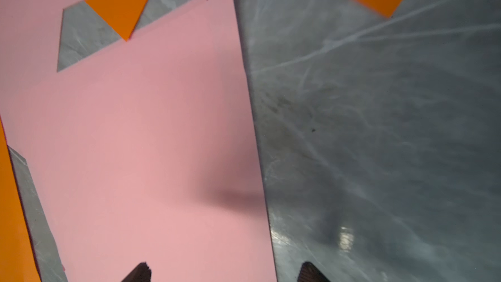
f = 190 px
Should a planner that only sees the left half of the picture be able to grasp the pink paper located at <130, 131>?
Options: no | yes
yes
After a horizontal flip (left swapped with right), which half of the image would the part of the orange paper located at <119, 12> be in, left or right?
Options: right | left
right
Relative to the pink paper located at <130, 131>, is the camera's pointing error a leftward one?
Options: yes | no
no
